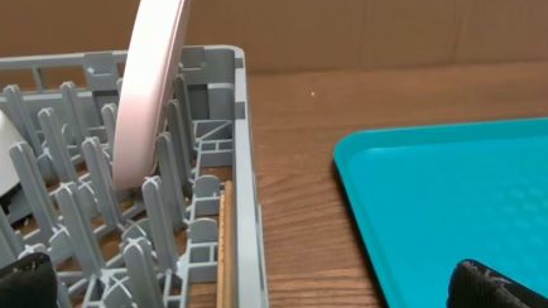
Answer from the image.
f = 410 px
1. What depth would a depth sensor at the camera report for the wooden stick seen at (224, 269) (meters)? Number only.
0.270
2. What is the depth value of point (32, 225) (meters)? Number only.
0.332
3. Point (256, 260) — depth (meters)? Number only.
0.178
